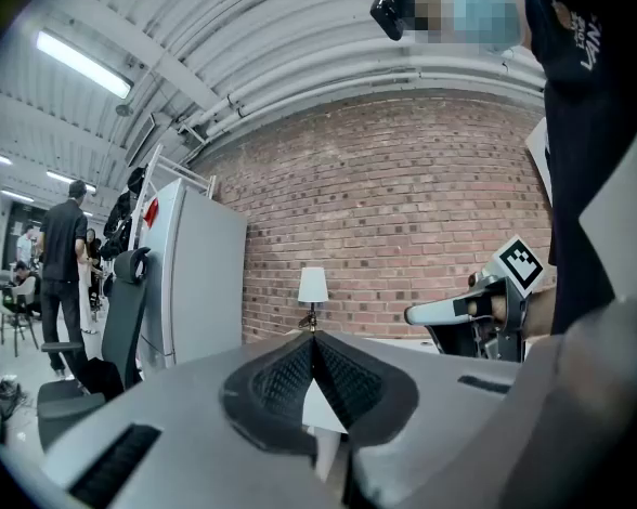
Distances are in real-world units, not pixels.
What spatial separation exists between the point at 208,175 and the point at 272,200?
1.085 meters

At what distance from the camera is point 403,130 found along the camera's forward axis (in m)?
0.919

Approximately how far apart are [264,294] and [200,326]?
0.456m

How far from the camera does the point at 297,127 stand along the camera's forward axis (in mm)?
1208

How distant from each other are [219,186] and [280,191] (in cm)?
78.6

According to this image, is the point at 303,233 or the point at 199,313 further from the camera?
the point at 303,233

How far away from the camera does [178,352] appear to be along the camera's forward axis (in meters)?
0.570

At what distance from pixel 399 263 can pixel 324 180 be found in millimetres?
709

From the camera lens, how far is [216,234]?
86.0 cm

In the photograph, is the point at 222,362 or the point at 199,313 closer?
the point at 222,362

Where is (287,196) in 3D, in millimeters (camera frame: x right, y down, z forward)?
(-220, -418, 1125)

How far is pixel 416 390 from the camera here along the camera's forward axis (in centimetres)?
4.7

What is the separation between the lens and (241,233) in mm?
1060

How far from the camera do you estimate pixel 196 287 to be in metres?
0.723

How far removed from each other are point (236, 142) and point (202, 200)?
3.933 ft

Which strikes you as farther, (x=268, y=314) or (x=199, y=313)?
(x=268, y=314)

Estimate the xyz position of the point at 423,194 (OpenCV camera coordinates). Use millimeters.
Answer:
(615, -349, 844)

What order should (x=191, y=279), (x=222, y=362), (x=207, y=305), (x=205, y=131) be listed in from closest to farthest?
1. (x=222, y=362)
2. (x=191, y=279)
3. (x=207, y=305)
4. (x=205, y=131)

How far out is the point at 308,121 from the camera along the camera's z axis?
3.875ft

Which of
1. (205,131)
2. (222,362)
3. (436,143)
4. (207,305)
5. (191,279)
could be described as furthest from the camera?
(205,131)

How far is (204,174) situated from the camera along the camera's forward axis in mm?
1570

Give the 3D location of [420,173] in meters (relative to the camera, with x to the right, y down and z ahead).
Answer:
(0.631, -0.489, 0.858)

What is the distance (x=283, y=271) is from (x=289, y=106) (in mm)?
1550
